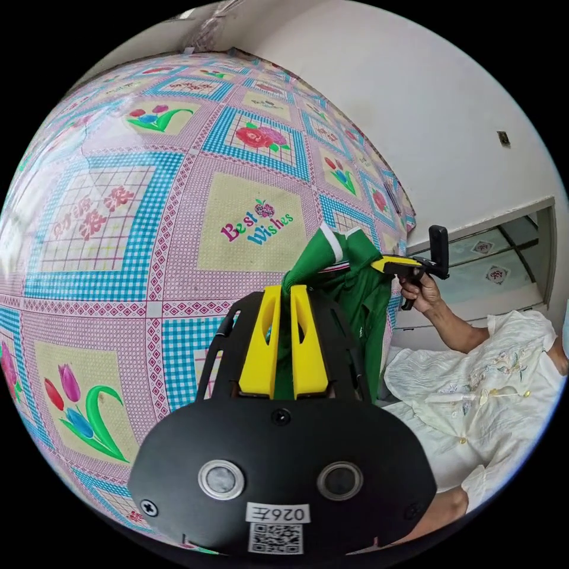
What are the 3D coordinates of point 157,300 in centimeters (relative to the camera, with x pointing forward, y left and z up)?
(16.4, 15.5, -1.3)

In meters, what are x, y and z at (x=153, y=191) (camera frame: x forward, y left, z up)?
(0.172, 0.197, 0.145)

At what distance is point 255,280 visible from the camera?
23.7 cm

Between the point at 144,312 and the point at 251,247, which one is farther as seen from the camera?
the point at 251,247

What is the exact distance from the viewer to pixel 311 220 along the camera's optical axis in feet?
1.075

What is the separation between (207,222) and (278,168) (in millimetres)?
219

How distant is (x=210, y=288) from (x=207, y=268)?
0.028 metres

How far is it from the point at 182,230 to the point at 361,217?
1.594ft

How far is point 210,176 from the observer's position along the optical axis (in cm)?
22.3

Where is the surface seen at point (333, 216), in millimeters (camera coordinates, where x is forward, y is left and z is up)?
(377, -117, 177)

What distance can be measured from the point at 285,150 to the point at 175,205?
321mm

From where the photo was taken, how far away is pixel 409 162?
2.365 feet

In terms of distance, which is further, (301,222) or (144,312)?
(301,222)

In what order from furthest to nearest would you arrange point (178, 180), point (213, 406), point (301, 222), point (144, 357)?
1. point (301, 222)
2. point (178, 180)
3. point (144, 357)
4. point (213, 406)

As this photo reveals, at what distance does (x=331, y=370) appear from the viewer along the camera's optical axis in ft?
0.222

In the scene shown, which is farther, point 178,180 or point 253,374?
point 178,180

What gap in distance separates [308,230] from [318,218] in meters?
0.055

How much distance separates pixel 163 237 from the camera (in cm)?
17.8

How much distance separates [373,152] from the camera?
2.562 ft

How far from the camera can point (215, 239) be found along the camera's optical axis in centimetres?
21.5

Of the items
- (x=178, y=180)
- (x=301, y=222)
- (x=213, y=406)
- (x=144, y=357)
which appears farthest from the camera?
(x=301, y=222)

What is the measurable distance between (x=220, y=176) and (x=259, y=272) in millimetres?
183

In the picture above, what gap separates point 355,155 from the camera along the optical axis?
1.955ft
